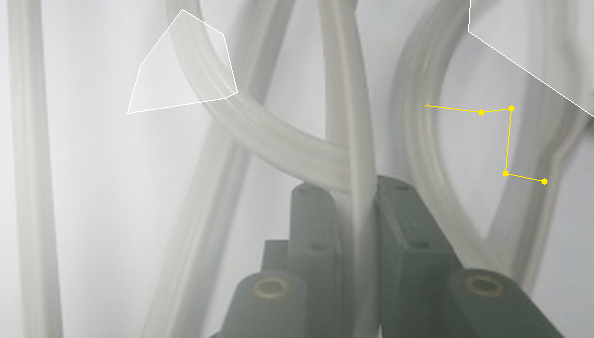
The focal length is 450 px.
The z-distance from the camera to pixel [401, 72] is 15 cm.
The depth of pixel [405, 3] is 16 cm.
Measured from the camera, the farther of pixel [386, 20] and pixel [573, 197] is pixel [386, 20].
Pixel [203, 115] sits 16 cm from the camera.
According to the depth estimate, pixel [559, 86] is 14 cm from the camera.
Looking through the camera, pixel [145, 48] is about 17 cm away.
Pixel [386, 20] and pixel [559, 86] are 6 cm apart.
